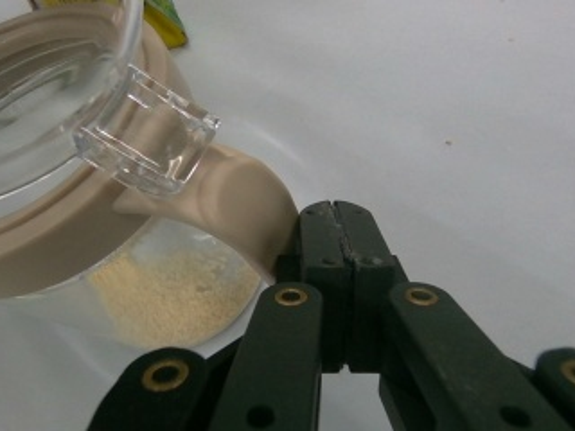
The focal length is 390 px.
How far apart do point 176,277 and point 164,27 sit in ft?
0.511

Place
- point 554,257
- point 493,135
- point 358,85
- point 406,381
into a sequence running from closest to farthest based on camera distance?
point 406,381, point 554,257, point 493,135, point 358,85

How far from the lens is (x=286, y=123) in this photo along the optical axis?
0.200 metres

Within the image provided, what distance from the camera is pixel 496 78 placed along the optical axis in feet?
0.605

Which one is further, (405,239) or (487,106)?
(487,106)

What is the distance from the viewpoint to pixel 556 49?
0.185 meters

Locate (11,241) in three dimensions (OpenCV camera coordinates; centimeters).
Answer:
(-5.2, 0.5, 7.6)

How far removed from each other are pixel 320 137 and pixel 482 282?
9.7 cm

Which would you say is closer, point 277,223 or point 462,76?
point 277,223

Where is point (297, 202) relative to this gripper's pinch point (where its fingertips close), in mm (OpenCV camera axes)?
(-8, -12, 65)

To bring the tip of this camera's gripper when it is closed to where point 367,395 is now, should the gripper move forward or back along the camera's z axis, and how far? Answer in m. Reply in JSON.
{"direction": "forward", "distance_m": 0.021}

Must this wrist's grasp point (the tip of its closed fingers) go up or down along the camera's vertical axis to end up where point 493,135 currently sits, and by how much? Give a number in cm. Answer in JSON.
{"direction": "up", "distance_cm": 4.2}

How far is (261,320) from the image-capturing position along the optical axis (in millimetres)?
64

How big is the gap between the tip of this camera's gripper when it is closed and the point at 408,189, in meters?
0.070

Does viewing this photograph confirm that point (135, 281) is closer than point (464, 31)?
Yes

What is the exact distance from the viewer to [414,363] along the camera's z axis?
59 mm

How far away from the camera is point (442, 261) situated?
0.489ft

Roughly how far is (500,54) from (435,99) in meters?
0.043

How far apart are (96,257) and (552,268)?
14.8 cm

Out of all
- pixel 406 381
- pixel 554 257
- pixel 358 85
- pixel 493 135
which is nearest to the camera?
pixel 406 381

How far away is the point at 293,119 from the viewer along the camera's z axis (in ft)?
0.656

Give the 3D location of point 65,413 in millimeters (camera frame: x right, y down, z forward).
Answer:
(-86, 77, 154)

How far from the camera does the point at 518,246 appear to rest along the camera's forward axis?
5.70 inches

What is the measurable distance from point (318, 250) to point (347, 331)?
1.7cm

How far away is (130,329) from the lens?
164 mm

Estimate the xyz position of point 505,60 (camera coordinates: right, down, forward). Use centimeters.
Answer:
(10.8, -7.7, 18.8)

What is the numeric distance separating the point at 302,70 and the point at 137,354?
6.40 inches
